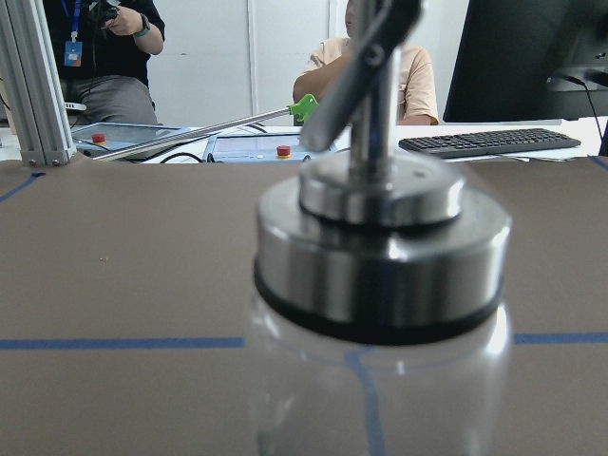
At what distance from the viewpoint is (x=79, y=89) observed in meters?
1.530

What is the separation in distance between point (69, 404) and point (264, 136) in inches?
35.89

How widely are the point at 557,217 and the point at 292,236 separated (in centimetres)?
40.7

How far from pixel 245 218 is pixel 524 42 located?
55.8 centimetres

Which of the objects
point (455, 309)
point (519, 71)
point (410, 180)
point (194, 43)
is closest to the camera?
point (410, 180)

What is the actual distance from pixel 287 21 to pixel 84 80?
1.181 meters

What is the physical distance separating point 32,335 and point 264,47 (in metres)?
2.304

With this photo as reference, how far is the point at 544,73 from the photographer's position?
0.746 meters

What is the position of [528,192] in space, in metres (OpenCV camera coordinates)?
(0.285, -0.044, 0.561)

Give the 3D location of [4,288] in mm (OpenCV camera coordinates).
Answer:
(-246, 51, 358)

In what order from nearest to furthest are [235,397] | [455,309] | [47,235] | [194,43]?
[455,309] < [235,397] < [47,235] < [194,43]

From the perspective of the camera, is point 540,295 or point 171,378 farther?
point 540,295

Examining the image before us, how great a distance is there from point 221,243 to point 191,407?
201 mm

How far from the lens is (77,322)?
31.8 cm

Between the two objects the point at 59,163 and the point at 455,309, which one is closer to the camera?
the point at 455,309

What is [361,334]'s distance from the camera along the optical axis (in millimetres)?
210

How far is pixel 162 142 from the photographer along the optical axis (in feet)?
3.249

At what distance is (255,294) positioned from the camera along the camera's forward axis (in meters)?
0.341

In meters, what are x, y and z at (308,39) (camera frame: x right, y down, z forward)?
(0.017, -1.009, 2.367)

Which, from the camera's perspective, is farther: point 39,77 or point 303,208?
point 39,77

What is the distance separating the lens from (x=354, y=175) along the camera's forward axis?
0.196 meters

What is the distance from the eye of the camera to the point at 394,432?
231 mm

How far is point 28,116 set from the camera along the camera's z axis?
0.596 m
